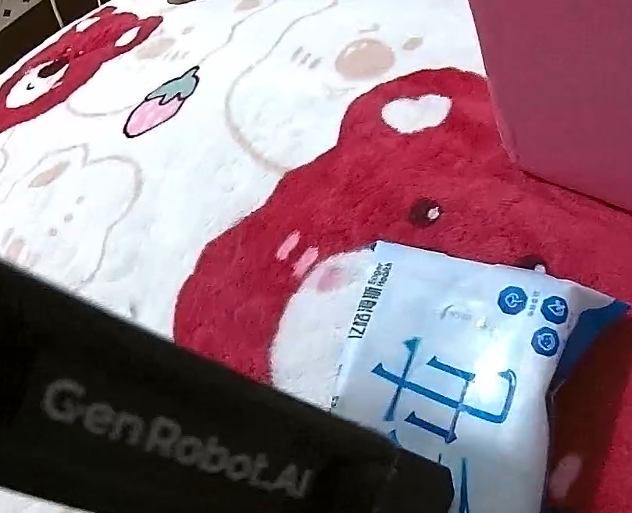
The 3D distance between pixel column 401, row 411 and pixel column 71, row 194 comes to 30.6 centimetres.
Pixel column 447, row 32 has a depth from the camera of 31.5 centimetres.
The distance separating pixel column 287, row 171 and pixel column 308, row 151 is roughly 1.6 centimetres.
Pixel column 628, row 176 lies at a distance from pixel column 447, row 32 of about 17.7 centimetres.
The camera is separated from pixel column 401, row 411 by 13.9 centimetres.
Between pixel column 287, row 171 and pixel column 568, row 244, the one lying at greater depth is pixel column 287, row 171.
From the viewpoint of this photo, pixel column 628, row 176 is 17.4 centimetres away.
